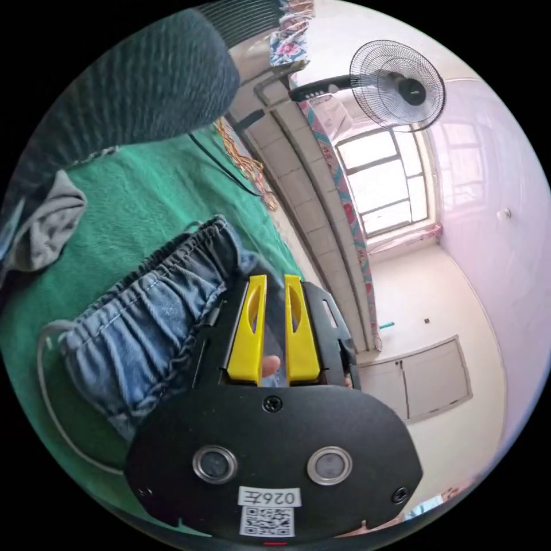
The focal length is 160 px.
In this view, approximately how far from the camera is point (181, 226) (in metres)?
0.183

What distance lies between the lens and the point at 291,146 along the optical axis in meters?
0.761

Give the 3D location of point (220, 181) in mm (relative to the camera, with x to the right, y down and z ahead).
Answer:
(-106, -187, 263)

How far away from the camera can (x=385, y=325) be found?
2399 millimetres

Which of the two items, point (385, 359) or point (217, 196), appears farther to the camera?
point (385, 359)

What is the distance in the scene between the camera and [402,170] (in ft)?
6.911

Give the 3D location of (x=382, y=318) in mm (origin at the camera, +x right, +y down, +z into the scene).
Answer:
(2013, 715, 2647)

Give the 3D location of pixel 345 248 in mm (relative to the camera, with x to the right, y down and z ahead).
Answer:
(542, -255, 1198)

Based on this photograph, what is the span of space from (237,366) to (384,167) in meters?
3.633

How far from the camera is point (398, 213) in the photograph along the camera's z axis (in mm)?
2764

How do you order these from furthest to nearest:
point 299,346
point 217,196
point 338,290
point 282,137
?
1. point 338,290
2. point 282,137
3. point 217,196
4. point 299,346

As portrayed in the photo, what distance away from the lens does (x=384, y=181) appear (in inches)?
93.51

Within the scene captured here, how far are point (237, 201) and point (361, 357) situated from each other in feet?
9.949

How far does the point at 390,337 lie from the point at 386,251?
1938 mm

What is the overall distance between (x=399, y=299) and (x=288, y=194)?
3.051 meters

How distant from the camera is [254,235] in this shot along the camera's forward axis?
0.321 m

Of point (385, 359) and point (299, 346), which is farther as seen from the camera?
point (385, 359)

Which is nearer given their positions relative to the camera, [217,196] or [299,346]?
[299,346]

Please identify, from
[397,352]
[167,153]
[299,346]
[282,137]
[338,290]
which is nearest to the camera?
[299,346]

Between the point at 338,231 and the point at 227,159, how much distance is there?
99.8 centimetres

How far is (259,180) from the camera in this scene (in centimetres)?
44.8

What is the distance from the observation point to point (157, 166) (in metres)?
0.155

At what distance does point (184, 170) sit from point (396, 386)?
3.153 metres
